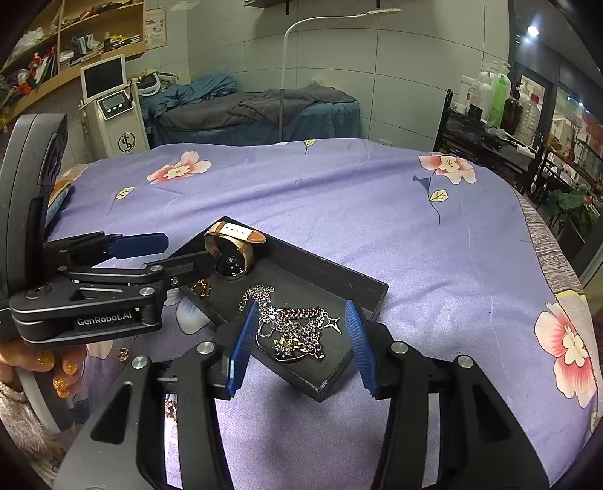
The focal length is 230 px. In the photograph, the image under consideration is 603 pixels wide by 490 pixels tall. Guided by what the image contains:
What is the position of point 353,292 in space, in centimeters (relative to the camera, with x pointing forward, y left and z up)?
(19.3, -4.6, -4.2)

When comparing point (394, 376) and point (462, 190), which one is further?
point (462, 190)

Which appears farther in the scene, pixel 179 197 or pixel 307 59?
pixel 307 59

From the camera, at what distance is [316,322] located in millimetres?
190

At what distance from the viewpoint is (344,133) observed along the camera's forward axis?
3.324 feet

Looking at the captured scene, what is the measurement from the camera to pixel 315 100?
85.4 cm

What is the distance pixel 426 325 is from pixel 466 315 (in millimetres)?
44

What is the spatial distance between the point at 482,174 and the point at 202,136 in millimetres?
1249

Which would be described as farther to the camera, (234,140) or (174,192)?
(234,140)

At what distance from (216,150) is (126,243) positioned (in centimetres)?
40.7

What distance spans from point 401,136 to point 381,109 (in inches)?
7.88

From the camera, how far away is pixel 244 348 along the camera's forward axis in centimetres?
8.0

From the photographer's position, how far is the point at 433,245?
9.62 inches

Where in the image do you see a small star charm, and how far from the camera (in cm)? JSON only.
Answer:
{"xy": [334, 321], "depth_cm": 19.1}

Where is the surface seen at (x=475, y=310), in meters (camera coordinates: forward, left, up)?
(0.168, -0.167, -0.064)

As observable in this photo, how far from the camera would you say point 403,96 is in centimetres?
100.5

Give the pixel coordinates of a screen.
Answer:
(112, 103)

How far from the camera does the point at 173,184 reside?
0.386 metres

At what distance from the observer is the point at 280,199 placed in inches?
13.45
